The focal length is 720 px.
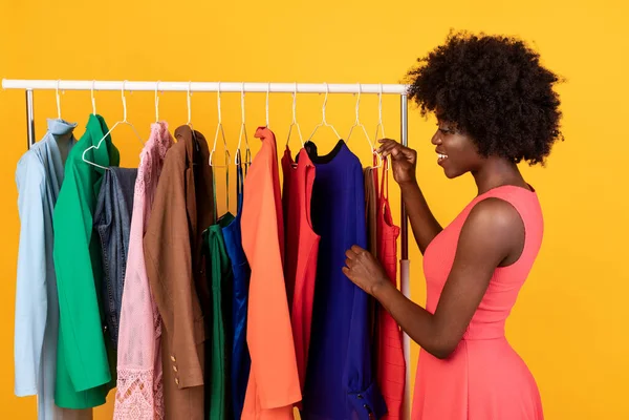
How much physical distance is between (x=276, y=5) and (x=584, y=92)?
5.25 ft

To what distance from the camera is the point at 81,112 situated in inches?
141

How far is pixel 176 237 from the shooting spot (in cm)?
213

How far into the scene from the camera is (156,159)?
2268mm

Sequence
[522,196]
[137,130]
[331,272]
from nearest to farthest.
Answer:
[522,196]
[331,272]
[137,130]

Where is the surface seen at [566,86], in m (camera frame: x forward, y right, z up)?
(3.64, 1.27, 0.62)

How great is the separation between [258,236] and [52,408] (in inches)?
36.4

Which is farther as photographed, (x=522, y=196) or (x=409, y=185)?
(x=409, y=185)

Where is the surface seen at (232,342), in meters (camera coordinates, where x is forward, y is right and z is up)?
(2.26, -0.26, -0.41)

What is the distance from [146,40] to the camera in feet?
11.7

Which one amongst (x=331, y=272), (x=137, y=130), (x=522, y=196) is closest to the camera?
(x=522, y=196)

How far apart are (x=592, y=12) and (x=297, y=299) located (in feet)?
7.85

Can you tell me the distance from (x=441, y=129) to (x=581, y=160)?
5.92 ft

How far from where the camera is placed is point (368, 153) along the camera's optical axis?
3711 millimetres

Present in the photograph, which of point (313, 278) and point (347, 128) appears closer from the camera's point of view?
point (313, 278)

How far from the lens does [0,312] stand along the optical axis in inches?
144

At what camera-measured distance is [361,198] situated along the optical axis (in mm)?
2223

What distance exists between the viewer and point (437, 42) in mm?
3662

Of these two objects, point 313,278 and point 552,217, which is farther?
point 552,217

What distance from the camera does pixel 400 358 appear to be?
2.32 metres

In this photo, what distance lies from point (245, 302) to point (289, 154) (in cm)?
50

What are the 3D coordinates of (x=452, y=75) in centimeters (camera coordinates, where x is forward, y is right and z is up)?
(202, 39, 38)

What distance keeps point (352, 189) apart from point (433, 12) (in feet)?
5.83
